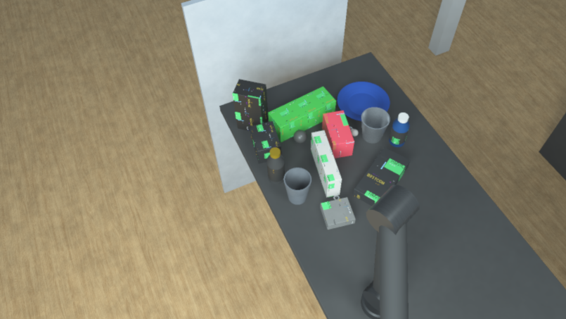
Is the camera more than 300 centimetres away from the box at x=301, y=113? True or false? false
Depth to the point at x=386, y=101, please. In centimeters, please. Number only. 165
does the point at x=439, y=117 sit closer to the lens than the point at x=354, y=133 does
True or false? false
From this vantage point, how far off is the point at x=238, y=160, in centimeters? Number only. 235
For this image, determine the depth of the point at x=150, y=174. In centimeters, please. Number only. 259
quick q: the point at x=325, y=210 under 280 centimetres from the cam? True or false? true
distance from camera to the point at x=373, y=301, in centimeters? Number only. 120
